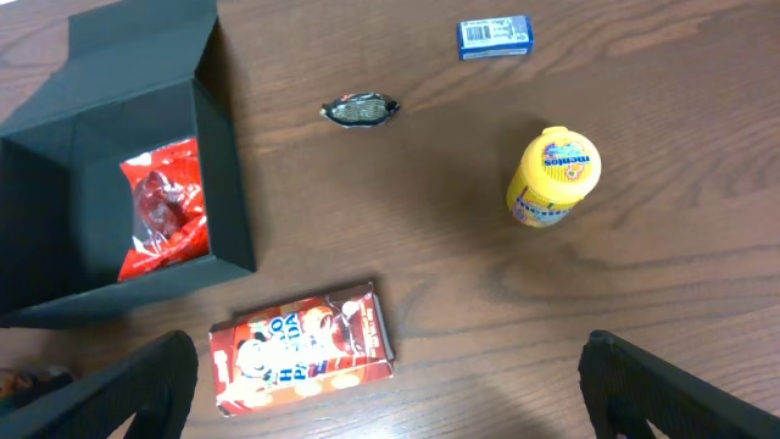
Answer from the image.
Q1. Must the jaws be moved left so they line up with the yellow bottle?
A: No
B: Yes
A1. A: No

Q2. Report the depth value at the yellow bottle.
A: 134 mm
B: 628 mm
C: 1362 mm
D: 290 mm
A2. D: 290 mm

